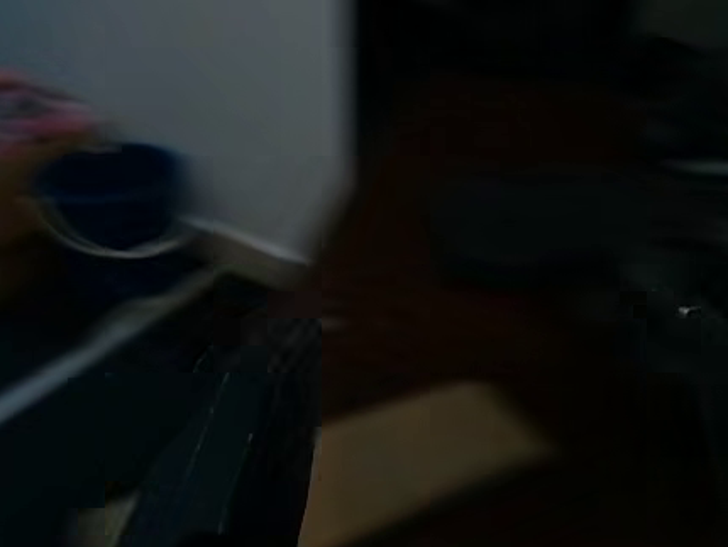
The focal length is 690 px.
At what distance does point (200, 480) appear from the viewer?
2.86 inches

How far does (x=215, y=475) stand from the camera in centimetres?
7.2

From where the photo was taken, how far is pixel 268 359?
88 mm

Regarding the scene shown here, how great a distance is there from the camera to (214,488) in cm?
7.1

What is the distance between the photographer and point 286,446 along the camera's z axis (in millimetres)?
85

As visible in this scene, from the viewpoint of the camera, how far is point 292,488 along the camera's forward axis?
8.7cm

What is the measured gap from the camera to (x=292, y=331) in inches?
3.73

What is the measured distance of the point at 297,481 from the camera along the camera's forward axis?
8.9cm

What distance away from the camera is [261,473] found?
0.255ft
